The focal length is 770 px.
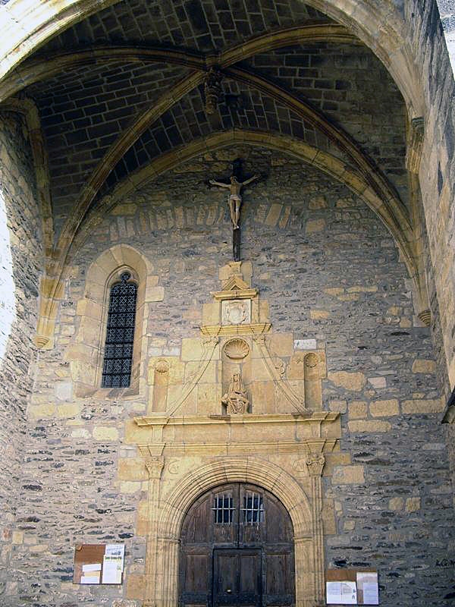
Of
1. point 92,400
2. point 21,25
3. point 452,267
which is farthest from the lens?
point 92,400

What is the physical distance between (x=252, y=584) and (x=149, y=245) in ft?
14.3

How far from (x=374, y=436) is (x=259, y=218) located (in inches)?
126

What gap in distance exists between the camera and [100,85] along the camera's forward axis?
9641mm

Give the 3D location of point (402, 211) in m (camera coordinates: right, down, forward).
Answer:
(2.13, -1.12, 9.42)

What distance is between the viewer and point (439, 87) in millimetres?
5664

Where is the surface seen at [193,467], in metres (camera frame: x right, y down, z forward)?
(-0.37, 1.82, 8.59)

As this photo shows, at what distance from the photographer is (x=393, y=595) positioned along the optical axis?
7.65 meters

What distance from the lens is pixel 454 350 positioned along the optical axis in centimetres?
554

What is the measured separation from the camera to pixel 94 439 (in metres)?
8.82

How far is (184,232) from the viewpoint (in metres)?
10.0

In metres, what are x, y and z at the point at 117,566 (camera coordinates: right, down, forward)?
(-1.16, 2.78, 8.19)

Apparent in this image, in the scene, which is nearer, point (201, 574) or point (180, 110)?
point (201, 574)

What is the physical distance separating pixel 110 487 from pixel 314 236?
3895 mm

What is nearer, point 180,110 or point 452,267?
point 452,267

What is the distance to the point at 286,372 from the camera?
29.3ft

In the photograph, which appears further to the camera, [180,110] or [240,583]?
[180,110]

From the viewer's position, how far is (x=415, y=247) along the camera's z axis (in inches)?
364

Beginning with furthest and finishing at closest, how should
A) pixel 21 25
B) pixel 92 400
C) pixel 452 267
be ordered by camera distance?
pixel 92 400, pixel 21 25, pixel 452 267

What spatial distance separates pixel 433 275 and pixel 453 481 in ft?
7.23

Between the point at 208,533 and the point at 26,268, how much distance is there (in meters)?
3.80

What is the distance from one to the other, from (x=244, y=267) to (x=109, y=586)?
4.02 metres

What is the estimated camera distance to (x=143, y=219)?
10.2 metres
